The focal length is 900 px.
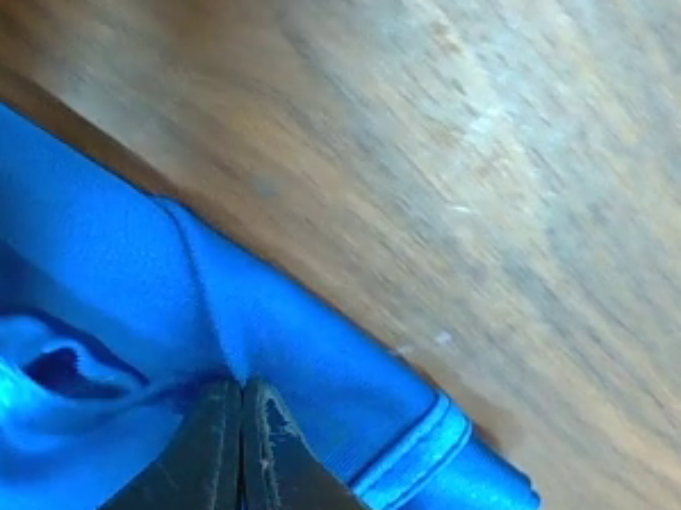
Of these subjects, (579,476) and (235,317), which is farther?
(579,476)

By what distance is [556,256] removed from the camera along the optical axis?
0.157 meters

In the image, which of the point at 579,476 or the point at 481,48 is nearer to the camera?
the point at 481,48

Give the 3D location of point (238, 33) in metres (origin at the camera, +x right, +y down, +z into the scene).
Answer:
(-0.016, -0.034, 0.139)

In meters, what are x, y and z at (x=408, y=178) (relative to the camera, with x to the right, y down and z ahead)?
(0.011, -0.012, 0.150)

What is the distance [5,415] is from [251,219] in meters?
0.054

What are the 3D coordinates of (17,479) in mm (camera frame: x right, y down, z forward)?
(-58, 40, 154)

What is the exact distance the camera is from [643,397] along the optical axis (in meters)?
0.168

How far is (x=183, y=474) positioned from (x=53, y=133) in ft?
0.220

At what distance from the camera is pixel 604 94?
148 mm

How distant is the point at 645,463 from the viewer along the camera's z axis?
0.566 ft

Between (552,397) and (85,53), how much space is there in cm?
10.1

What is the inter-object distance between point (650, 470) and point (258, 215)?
0.294 ft

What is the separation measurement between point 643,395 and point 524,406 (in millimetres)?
22

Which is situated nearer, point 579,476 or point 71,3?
point 71,3

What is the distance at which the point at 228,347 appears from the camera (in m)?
0.148

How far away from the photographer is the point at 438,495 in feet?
0.533

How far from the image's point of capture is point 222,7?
0.137m

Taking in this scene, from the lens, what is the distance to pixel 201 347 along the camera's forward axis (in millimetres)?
149

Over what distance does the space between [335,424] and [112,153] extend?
0.195 ft

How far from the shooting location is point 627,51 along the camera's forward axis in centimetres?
14.6
